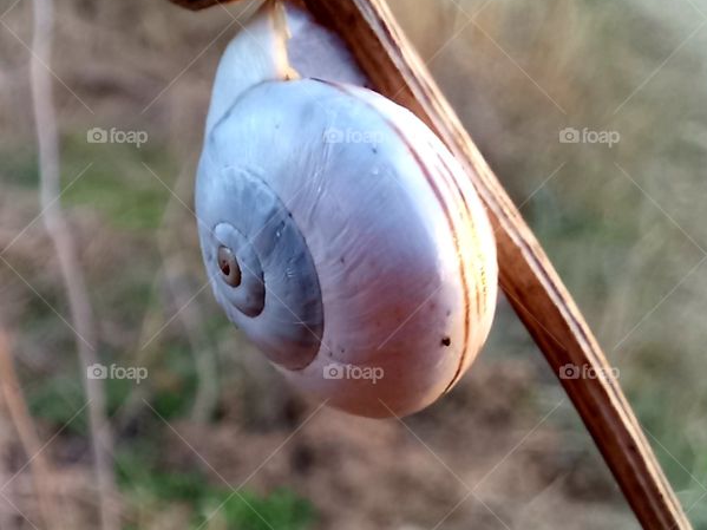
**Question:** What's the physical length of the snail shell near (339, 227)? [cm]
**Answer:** 1.8 cm

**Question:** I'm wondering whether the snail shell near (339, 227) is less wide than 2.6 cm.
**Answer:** Yes

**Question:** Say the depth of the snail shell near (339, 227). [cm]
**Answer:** 5.2 cm

